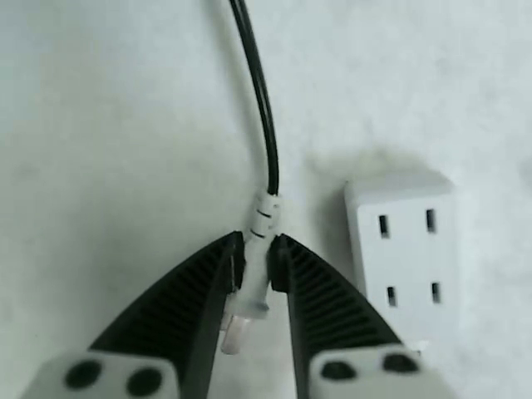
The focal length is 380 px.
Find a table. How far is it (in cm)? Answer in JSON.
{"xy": [100, 125], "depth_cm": 13.0}
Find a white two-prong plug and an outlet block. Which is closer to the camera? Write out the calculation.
White two-prong plug: at (253, 288), depth ≈ 12.8 cm
Outlet block: at (402, 250), depth ≈ 10.1 cm
Compare the depths: 10.1 < 12.8
Closer: outlet block
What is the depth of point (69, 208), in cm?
14.2
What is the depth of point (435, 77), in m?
0.108
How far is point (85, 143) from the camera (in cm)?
13.3
